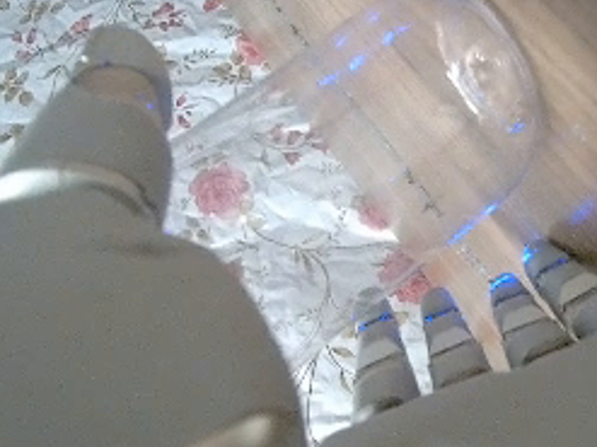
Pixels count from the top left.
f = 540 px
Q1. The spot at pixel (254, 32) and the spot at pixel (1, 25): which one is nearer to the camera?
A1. The spot at pixel (254, 32).

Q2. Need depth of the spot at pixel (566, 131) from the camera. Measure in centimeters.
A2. 13.2 cm.

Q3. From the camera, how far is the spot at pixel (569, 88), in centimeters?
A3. 12.0 cm.

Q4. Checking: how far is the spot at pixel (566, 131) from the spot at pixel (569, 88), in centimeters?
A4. 1.6 cm.

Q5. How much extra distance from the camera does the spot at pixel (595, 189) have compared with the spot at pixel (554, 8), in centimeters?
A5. 2.5 cm.

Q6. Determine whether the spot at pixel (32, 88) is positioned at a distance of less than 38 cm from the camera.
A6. Nope.

